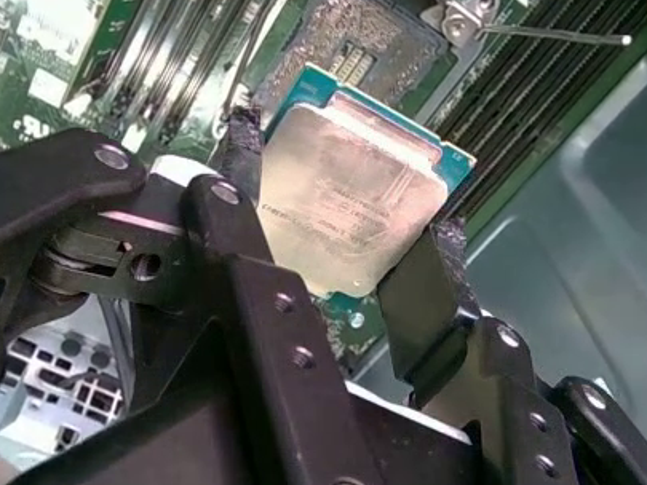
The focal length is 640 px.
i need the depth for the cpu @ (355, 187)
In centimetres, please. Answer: ~14.3 cm
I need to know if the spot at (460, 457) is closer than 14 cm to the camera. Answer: Yes
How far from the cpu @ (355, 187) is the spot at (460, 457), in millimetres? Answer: ~69 mm
